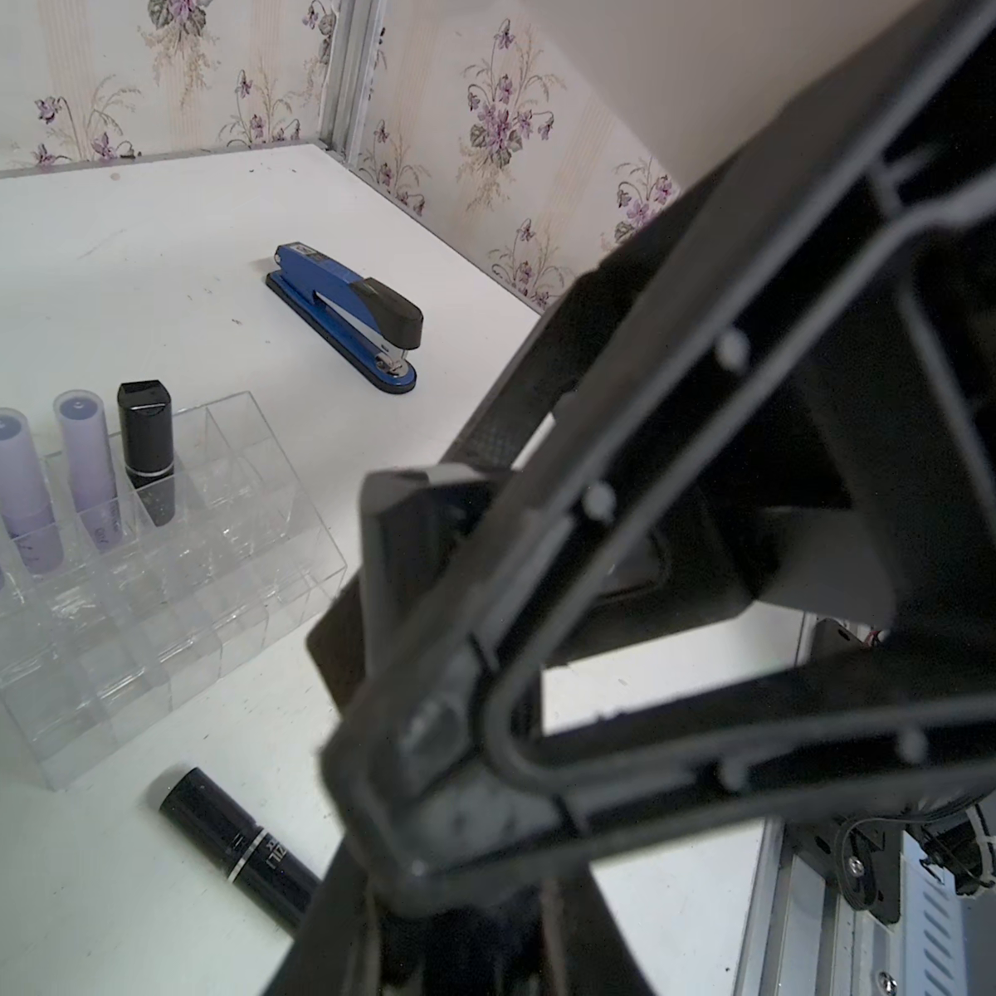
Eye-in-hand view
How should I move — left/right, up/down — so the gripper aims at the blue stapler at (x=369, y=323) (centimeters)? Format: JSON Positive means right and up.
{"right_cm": -7.2, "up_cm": 0.0}
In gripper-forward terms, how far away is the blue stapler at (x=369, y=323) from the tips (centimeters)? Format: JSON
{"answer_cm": 38.3}
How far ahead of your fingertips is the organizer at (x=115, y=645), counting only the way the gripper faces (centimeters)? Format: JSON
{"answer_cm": 14.5}
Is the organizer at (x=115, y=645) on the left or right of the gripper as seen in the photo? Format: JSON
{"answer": "left"}
